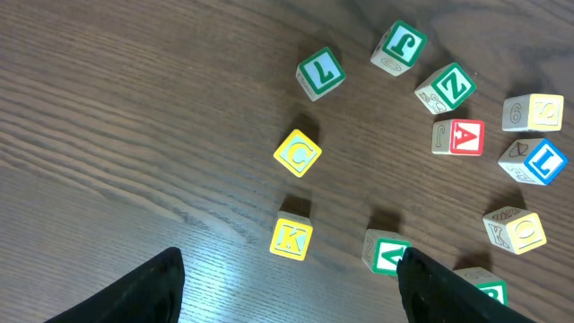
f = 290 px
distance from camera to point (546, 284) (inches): 11.2
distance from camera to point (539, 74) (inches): 11.0
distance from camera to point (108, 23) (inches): 10.2
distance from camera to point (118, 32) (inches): 10.3
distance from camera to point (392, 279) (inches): 10.9
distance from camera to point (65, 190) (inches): 10.3
